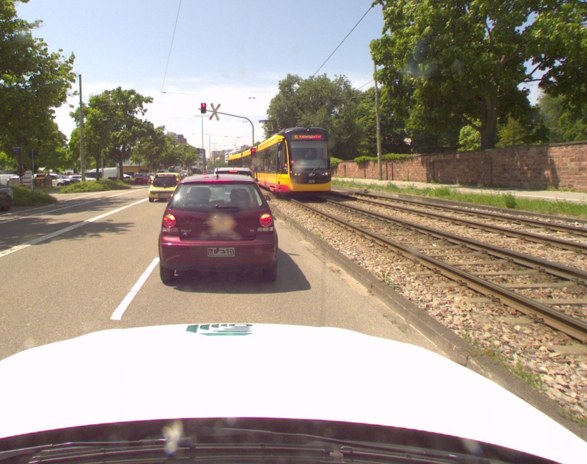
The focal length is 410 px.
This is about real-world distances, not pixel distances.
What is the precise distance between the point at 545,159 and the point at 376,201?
7.59 m

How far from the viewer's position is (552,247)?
8880 mm

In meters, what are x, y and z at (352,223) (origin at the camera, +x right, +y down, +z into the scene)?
(1.52, -0.27, 11.94)

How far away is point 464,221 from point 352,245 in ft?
15.2

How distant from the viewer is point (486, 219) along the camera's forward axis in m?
13.0

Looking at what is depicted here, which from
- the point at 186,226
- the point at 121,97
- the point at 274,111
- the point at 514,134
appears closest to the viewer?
the point at 186,226

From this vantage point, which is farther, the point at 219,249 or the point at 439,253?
the point at 439,253

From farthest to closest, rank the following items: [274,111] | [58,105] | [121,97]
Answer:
[274,111]
[121,97]
[58,105]

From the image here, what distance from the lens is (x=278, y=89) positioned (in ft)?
242

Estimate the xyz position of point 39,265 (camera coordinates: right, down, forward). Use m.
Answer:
(-4.15, 0.58, 6.18)

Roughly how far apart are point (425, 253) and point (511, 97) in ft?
70.6

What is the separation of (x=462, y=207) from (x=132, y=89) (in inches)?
1650

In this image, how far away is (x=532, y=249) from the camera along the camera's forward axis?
863cm

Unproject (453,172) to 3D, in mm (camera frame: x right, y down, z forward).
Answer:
(9768, -3854, 28076)

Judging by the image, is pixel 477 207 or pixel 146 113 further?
pixel 146 113

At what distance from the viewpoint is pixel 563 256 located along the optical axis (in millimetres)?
8043

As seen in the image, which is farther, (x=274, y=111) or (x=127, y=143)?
(x=274, y=111)

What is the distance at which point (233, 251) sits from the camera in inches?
206

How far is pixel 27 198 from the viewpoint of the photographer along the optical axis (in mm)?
20428

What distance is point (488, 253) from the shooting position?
27.0ft

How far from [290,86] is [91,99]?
42436 mm

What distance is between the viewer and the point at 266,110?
75.2 meters

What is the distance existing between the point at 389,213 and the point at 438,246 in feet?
18.6
